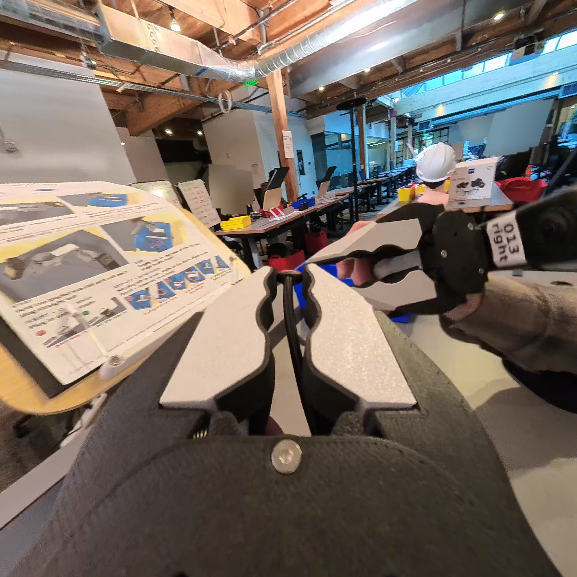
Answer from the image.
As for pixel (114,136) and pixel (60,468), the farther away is pixel (114,136).
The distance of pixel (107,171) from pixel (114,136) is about 60cm.
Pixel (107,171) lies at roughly 379cm from the camera.
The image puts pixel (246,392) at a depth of 7cm.
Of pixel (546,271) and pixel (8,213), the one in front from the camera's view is pixel (8,213).
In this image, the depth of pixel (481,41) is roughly 494cm.
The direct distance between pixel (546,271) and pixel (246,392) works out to 83cm.
